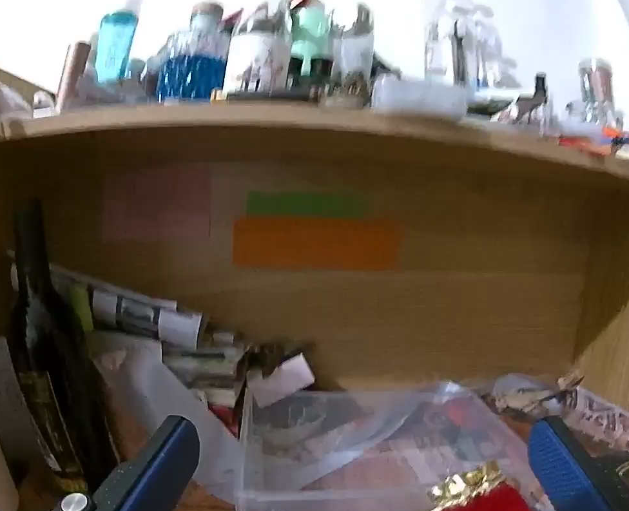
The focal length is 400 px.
What's the range from the camera to the point at (x=150, y=24)? 41.6 centimeters
What's the range from the camera to the point at (x=588, y=213)? 49.8 centimeters
What's the range from the camera to the point at (x=443, y=173)? 47.9 centimeters
What's the range from the camera to the point at (x=329, y=53)? 36.0 centimeters
What's the range from the camera to the point at (x=252, y=113)? 24.9 centimeters
What's the range from the camera to the point at (x=591, y=501)? 5.7 centimeters
